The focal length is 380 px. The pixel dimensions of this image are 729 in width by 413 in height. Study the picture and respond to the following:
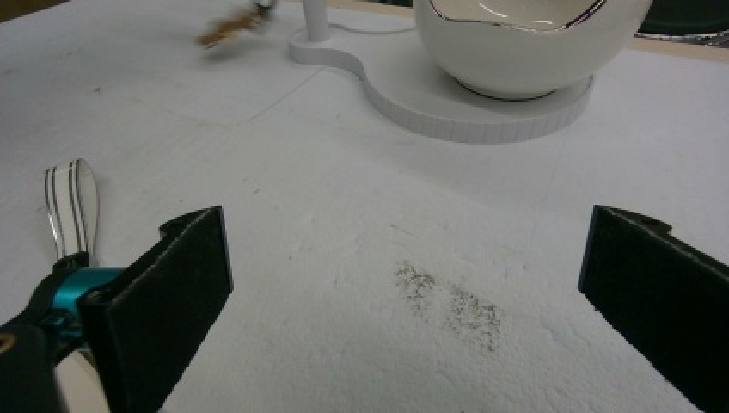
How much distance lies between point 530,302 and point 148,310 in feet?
0.480

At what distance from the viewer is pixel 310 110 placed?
10.97 inches

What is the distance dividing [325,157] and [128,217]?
0.391 ft

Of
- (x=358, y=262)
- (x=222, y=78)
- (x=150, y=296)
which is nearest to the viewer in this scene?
(x=150, y=296)

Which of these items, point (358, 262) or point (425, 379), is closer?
point (425, 379)

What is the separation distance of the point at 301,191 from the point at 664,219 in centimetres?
19.0

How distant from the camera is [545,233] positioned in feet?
0.606

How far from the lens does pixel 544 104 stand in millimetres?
241

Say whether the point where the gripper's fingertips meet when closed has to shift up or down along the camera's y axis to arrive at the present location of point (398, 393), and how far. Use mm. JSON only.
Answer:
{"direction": "down", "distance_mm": 63}

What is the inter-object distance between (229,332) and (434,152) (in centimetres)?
15.4

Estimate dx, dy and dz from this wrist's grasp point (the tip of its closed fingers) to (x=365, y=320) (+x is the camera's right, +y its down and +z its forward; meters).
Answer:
(-0.008, 0.042, 0.047)

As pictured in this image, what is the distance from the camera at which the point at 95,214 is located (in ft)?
0.684

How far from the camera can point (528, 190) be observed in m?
0.206

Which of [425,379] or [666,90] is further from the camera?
[666,90]

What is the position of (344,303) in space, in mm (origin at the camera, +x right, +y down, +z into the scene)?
(-9, 43, 165)

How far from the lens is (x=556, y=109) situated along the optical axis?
23.7 cm

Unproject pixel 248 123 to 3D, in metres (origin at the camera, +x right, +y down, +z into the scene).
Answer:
(-0.085, -0.061, 0.273)

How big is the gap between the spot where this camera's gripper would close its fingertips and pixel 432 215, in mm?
90

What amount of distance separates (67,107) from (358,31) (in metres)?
0.255

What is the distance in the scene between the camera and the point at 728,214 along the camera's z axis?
185 mm

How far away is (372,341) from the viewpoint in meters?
0.153

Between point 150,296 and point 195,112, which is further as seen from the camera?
point 195,112

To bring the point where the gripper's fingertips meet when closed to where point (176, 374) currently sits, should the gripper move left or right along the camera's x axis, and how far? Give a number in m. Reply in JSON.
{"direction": "left", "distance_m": 0.045}

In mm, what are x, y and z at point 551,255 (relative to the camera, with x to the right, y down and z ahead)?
(88, 23, 175)

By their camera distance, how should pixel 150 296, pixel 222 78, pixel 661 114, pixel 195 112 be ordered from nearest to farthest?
pixel 150 296 → pixel 661 114 → pixel 195 112 → pixel 222 78

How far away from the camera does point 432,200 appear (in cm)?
20.6

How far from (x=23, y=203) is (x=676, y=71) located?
0.460 meters
